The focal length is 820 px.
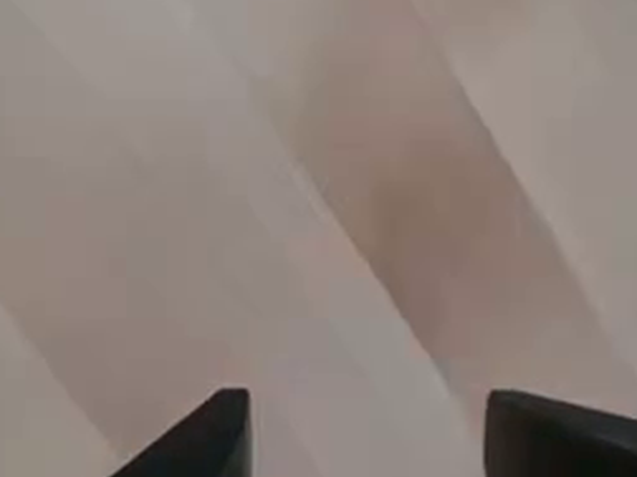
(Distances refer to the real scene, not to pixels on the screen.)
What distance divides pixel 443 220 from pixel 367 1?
0.216ft

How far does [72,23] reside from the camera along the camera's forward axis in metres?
0.228

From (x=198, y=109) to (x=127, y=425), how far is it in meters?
0.097

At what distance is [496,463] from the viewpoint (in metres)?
0.100

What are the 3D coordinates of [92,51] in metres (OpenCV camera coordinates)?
(-0.064, -0.052, 0.230)

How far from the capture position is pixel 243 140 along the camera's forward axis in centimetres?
23.6

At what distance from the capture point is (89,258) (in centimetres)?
23.7

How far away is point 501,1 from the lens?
0.235 m

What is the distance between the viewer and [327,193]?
239 millimetres

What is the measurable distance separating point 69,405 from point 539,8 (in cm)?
17.9

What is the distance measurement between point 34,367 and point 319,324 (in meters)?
0.087

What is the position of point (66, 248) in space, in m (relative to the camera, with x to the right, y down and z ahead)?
(-0.074, 0.003, 0.236)

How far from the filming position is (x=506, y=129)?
0.788ft

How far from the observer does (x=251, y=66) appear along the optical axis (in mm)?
233

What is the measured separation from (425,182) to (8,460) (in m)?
0.152

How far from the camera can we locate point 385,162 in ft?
0.785

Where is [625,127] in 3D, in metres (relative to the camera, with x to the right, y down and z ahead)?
(0.089, -0.032, 0.242)

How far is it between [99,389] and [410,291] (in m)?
0.098
